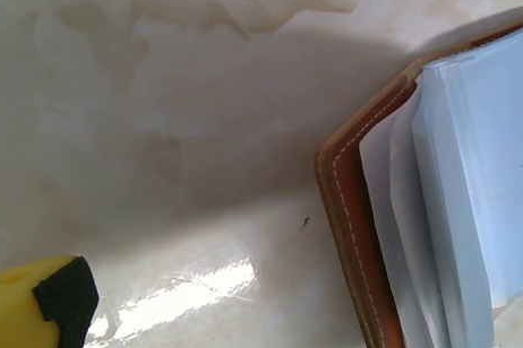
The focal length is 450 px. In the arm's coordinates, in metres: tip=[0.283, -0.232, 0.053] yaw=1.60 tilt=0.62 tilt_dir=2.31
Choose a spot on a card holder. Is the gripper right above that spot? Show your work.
Card holder: pixel (496, 162)
Spot straight below the gripper: (246, 229)
Error right in the picture ≈ 0.090 m
Error up in the picture ≈ 0.014 m
Picture right, in the arm's axes = (cos(yaw), sin(yaw)) = (cos(1.60), sin(1.60)) = (-0.029, 1.000)
Picture up, in the arm's axes = (-sin(yaw), cos(yaw)) = (-1.000, -0.029)
Move = error right × picture right + error up × picture up = 0.090 × (-0.029, 1.000) + 0.014 × (-1.000, -0.029) = (-0.017, 0.090) m
Goal = tip + move = (0.283, -0.232) + (-0.017, 0.090) = (0.266, -0.142) m
Length of the move = √((-0.017)² + 0.090²) = 0.092 m
Lined up (within 0.02 m)? 0.092 ≥ 0.02, so no
